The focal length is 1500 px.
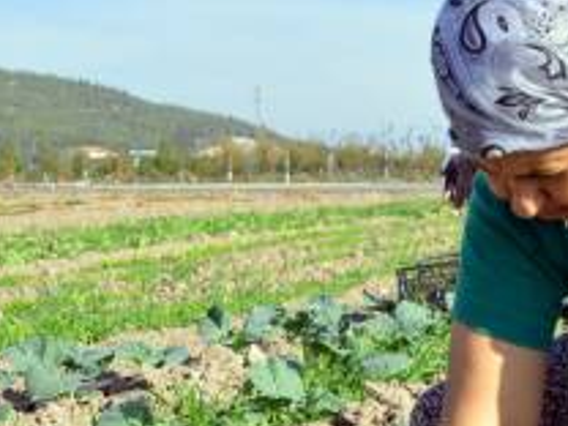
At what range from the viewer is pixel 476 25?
2.14m

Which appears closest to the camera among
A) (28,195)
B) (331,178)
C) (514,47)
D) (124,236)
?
(514,47)

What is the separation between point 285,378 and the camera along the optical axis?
15.3ft

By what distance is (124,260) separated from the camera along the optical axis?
1454 cm

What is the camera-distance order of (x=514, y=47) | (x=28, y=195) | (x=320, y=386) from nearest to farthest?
(x=514, y=47) → (x=320, y=386) → (x=28, y=195)

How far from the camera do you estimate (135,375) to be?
5.65m

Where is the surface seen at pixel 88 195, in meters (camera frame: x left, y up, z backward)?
(4.32, 0.39, -33.95)

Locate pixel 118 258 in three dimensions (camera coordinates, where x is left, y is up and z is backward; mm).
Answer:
(1642, -455, -15183)

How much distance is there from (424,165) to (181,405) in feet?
149

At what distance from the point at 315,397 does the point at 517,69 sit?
285 cm

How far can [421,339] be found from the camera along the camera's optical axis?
6.34 m

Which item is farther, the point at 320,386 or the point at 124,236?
the point at 124,236

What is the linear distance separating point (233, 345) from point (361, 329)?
66cm

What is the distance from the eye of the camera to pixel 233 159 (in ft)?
161

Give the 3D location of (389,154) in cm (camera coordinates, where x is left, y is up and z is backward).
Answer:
(-358, 200, -5084)

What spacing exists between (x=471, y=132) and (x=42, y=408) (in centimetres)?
332

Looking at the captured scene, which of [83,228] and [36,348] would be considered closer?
[36,348]

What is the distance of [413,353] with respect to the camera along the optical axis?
6061 mm

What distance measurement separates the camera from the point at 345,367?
5.72m

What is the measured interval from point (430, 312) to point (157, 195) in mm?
27019

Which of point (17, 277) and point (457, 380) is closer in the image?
point (457, 380)

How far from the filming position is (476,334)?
8.07 ft

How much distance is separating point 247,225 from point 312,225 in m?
0.91
